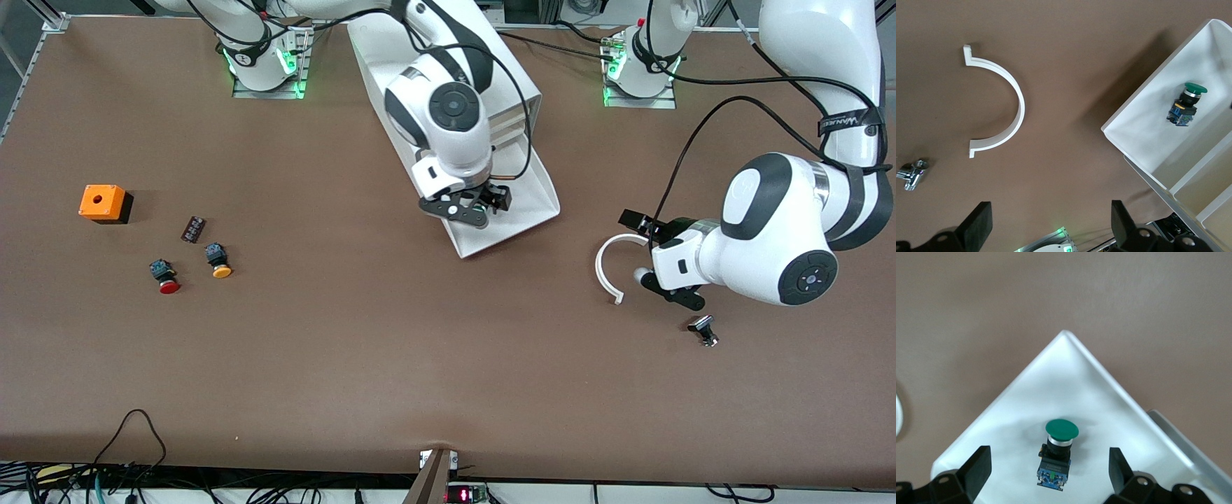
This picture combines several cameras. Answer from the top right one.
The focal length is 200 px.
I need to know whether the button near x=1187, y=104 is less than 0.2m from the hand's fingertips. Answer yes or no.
No
